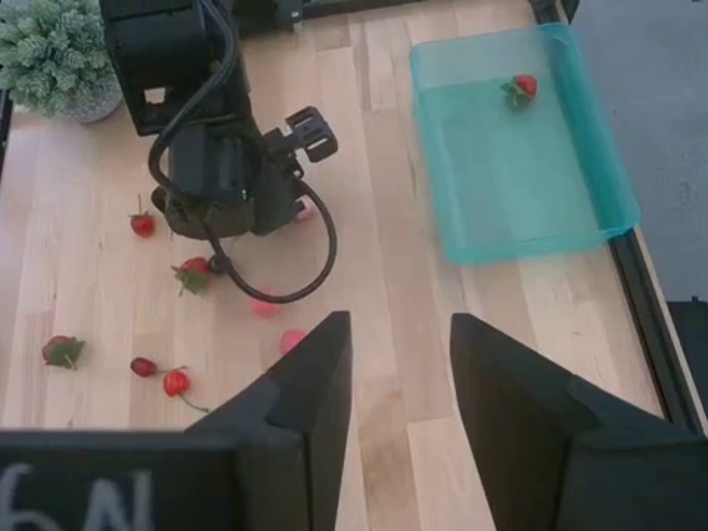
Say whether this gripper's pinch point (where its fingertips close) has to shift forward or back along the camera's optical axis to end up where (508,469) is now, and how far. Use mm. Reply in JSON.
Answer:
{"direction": "back", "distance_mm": 33}

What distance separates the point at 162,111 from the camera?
336 millimetres

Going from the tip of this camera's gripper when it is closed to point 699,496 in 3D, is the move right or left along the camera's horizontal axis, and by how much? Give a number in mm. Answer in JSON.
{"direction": "right", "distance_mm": 20}

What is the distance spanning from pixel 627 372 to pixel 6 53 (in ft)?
2.383

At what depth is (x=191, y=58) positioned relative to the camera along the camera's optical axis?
30.9 centimetres

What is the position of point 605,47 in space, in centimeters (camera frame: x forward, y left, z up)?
(162.2, -85.4, 73.9)

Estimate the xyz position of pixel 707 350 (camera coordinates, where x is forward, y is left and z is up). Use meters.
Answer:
(0.794, -0.586, -0.141)

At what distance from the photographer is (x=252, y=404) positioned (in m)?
0.064

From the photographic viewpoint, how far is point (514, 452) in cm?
7.4

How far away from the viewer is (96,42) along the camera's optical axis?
0.525m

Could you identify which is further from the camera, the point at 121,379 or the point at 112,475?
the point at 121,379

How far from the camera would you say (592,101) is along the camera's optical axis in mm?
520

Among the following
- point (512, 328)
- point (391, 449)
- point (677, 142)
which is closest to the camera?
point (391, 449)

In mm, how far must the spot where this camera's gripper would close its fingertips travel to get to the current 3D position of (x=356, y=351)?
392

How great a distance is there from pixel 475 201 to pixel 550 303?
0.137 m

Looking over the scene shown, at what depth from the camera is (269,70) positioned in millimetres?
626

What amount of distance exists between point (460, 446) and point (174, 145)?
366 mm

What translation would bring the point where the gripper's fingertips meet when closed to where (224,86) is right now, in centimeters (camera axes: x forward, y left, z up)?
(21.6, 9.8, 14.1)

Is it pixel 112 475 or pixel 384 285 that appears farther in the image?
pixel 384 285

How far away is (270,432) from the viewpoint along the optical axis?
0.189 ft

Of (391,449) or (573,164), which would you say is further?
(573,164)

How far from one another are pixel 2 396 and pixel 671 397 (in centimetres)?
68.0

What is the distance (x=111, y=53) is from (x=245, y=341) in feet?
0.987

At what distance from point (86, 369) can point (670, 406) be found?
0.589 m

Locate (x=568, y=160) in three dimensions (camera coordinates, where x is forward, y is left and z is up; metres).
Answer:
(0.550, -0.246, 0.121)

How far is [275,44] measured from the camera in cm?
64.0

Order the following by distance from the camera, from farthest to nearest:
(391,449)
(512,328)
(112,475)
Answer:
(512,328), (391,449), (112,475)
